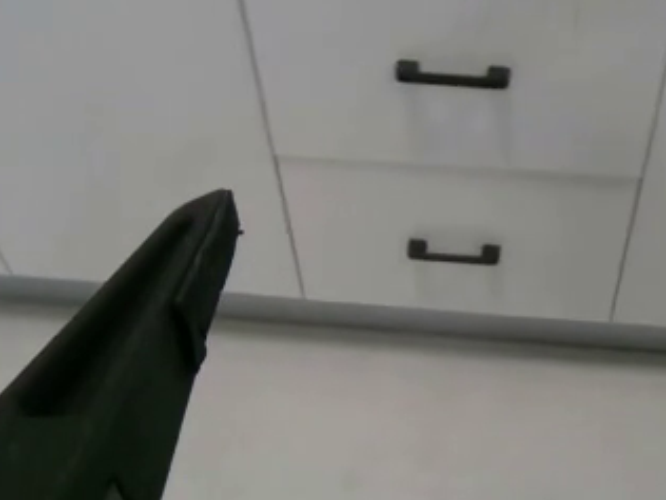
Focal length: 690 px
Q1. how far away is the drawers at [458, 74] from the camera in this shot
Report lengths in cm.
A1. 58.3 cm

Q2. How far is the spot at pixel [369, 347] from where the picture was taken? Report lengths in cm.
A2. 89.7 cm

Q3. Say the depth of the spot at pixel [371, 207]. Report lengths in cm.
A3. 72.3 cm

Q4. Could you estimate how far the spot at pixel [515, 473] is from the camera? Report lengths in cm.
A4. 74.5 cm

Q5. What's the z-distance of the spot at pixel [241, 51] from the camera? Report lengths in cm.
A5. 64.8 cm

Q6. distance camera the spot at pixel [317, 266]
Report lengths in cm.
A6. 79.8 cm

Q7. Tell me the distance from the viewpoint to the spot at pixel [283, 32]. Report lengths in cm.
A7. 62.3 cm

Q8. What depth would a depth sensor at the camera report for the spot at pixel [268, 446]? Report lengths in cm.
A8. 82.1 cm

